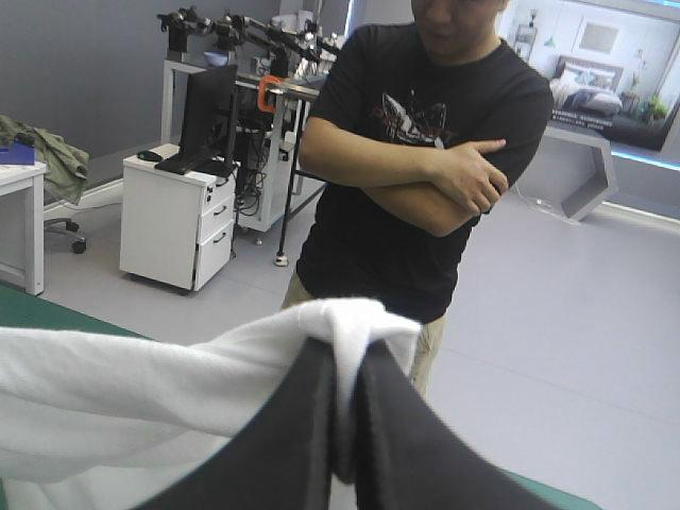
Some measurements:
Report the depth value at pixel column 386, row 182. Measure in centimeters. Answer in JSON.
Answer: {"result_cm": 92.8}
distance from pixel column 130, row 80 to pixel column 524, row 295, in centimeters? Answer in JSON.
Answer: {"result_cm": 290.4}
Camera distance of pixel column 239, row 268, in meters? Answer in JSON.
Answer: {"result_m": 2.984}
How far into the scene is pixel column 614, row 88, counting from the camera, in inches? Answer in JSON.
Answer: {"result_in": 152.8}
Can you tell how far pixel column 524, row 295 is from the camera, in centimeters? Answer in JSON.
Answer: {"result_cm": 303.6}
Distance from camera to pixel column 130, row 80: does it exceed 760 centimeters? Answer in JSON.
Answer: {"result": false}
